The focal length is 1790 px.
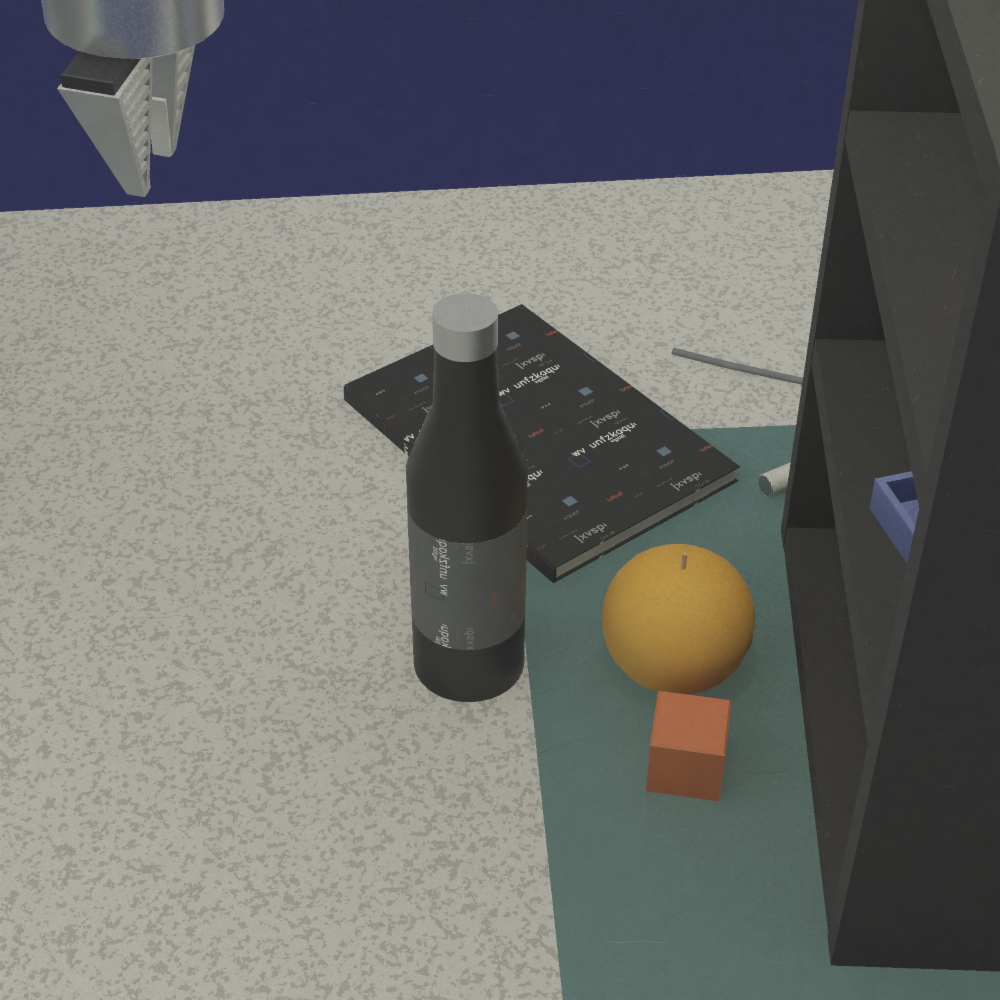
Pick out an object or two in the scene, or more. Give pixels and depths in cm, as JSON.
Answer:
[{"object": "block", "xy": [688, 745], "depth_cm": 87.6}, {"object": "bottle", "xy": [467, 516], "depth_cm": 85.8}]

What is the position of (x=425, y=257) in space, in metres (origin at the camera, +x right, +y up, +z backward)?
(-0.052, 0.170, -1.257)

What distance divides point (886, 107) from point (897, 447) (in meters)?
0.162

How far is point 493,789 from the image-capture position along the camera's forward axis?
90.3cm

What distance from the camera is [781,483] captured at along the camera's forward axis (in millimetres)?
1062

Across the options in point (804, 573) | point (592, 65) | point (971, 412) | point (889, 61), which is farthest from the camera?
point (592, 65)

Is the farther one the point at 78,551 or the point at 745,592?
the point at 78,551

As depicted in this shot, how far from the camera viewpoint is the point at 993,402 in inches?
23.80

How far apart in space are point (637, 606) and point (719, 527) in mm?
155

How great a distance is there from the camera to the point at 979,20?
62.7 cm

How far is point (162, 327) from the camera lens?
1194 millimetres

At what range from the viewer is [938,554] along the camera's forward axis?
652 millimetres

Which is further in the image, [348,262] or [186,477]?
[348,262]

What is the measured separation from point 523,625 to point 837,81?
2386 millimetres

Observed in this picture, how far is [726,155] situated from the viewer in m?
2.930

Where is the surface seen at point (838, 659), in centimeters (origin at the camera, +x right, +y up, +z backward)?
(17.9, -8.4, -94.8)

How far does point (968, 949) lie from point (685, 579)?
224 mm

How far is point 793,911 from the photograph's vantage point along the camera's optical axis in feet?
2.783
